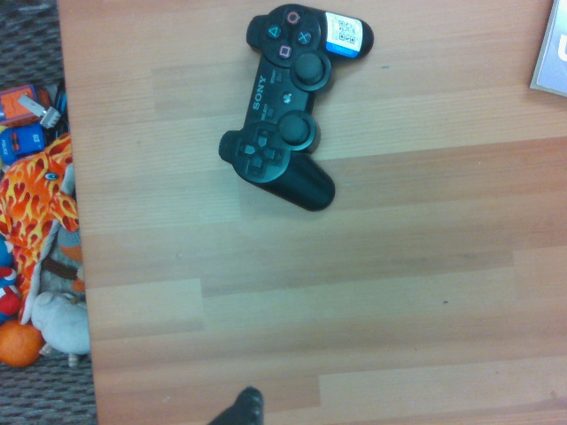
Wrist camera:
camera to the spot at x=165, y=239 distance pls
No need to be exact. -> 17 inches
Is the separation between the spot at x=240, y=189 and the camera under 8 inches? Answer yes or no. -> no
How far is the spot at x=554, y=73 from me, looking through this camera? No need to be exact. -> 16 inches
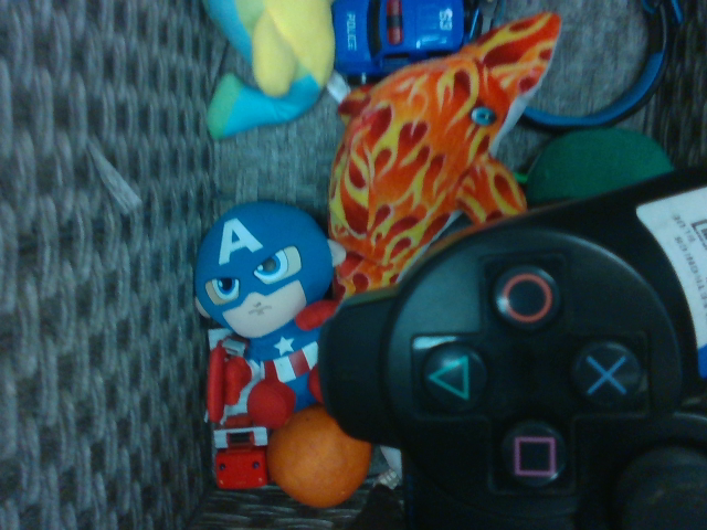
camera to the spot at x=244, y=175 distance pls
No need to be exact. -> 11 inches
